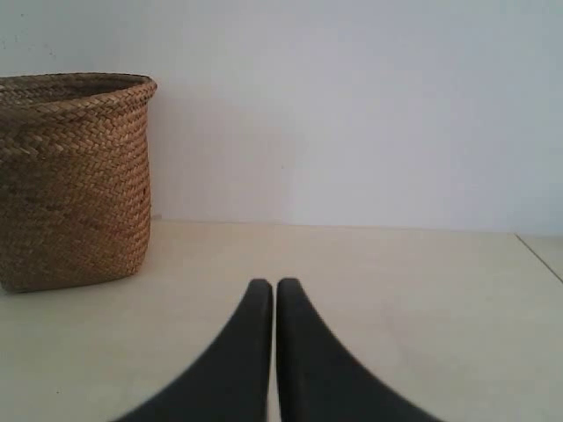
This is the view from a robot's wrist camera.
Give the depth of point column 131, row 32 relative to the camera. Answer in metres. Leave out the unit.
0.589
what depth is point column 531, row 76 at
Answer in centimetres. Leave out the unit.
58.6
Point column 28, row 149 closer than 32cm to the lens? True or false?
False
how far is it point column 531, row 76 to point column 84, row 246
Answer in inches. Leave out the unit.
24.0
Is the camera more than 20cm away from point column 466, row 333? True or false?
True
